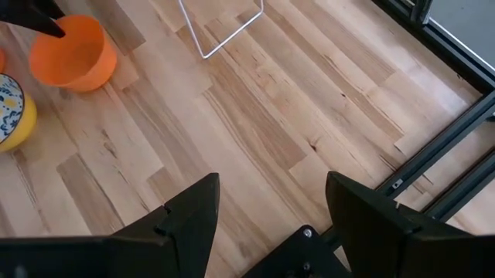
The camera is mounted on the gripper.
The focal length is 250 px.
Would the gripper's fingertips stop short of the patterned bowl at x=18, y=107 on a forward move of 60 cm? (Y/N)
N

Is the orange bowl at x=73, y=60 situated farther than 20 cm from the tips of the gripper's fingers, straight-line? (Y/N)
Y

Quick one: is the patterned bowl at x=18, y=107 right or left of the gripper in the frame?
Left

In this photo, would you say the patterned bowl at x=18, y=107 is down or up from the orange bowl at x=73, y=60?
Down

